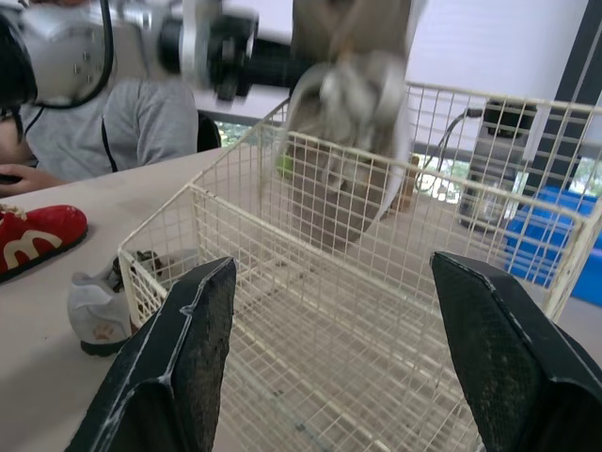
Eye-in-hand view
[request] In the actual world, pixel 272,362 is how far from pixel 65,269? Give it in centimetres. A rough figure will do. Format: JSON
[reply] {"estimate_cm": 27}
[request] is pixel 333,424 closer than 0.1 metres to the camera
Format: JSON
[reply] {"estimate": false}
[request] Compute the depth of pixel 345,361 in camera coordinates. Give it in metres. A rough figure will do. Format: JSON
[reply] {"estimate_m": 0.29}
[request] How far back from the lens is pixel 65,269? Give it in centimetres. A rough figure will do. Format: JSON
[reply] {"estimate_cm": 40}
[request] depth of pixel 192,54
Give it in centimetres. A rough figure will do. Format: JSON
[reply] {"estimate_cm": 27}
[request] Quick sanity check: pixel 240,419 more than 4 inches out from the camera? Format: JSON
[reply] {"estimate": true}
